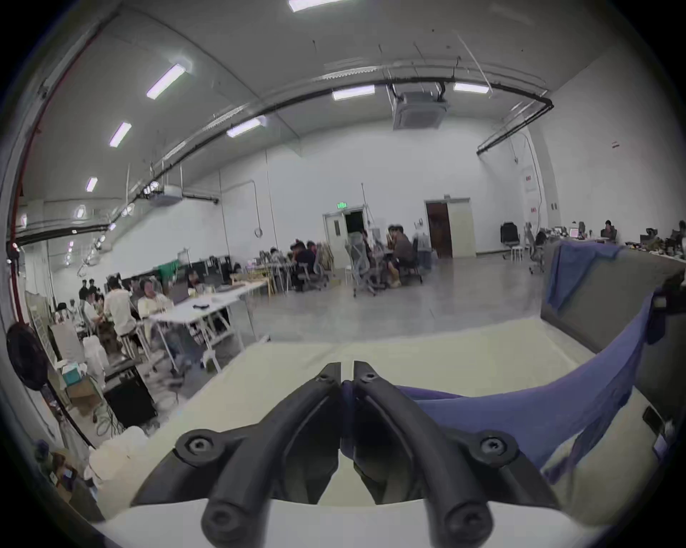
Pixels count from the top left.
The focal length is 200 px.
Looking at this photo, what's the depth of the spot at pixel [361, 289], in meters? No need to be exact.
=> 4.34 m.
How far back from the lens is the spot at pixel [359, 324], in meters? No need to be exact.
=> 2.64 m.
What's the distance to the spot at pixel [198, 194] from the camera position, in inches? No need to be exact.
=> 254 in.
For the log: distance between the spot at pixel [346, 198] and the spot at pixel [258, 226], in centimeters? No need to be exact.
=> 358 cm.
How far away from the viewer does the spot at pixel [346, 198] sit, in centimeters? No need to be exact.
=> 673 cm.
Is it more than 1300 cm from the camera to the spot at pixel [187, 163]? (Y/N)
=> N.
